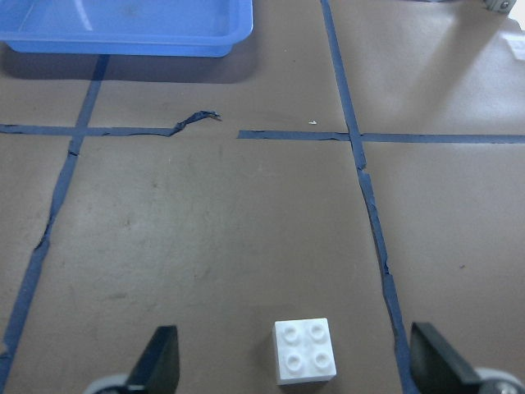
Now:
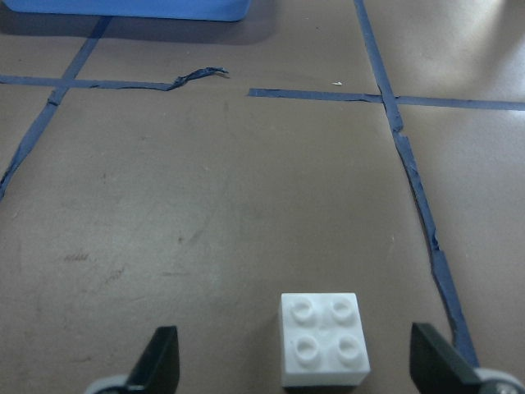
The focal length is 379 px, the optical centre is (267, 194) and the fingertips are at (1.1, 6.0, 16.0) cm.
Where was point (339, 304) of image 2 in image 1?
[315, 327]
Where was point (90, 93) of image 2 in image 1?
[103, 142]
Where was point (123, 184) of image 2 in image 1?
[144, 230]
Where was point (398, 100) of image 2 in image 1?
[362, 138]
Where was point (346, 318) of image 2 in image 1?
[320, 338]
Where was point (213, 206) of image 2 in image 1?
[218, 246]
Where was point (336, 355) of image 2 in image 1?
[314, 366]
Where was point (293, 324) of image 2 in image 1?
[284, 344]
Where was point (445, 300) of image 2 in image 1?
[391, 315]
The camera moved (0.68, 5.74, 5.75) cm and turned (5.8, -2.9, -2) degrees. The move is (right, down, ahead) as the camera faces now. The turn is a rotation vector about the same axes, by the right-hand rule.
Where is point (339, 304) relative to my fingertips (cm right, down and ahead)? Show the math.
Same point in image 1: (315, 327)
Lens distortion: small
With the camera's turn undone = (315, 327) rotated by (-5.8, 2.9, 2) degrees = (332, 375)
Shift in y = 375 - 304 = 71 px
Pixels from centre = 375 - 194 = 181 px
Depth = (focal length * move down - pixels from centre * move ahead) / shift = (379 * 5.74 - 181 * 5.75) / 71 = (2175.46 - 1040.75) / 71 = 1134.71 / 71 = 16.0 cm
Right of the camera = (x - centre x) * depth / focal length = (339 - 267) * 16.0 / 379 = 3.0 cm
Down from the camera = (y - centre y) * depth / focal length = (304 - 194) * 16.0 / 379 = 4.6 cm
Offset = (right, down, depth) - fingertips = (3.0, 4.6, 16.0) - (1.1, 6.0, 16.0) = (1.9, -1.4, 0.0) cm
Between the fingers? maybe
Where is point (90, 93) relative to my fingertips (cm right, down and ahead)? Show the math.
Same point in image 1: (103, 142)
Lens distortion: small
With the camera's turn undone = (103, 142) rotated by (-5.8, 2.9, 2) degrees = (128, 176)
Shift in y = 176 - 93 = 83 px
Pixels from centre = 176 - 194 = -18 px
Depth = (focal length * move down - pixels from centre * move ahead) / shift = (379 * 5.74 - (-18) * 5.75) / 83 = (2175.46 - (-103.5)) / 83 = 2278.96 / 83 = 27.5 cm
Right of the camera = (x - centre x) * depth / focal length = (90 - 267) * 27.5 / 379 = -12.8 cm
Down from the camera = (y - centre y) * depth / focal length = (93 - 194) * 27.5 / 379 = -7.3 cm
Offset = (right, down, depth) - fingertips = (-12.8, -7.3, 27.5) - (1.1, 6.0, 16.0) = (-13.9, -13.3, 11.5) cm
Between the fingers? no
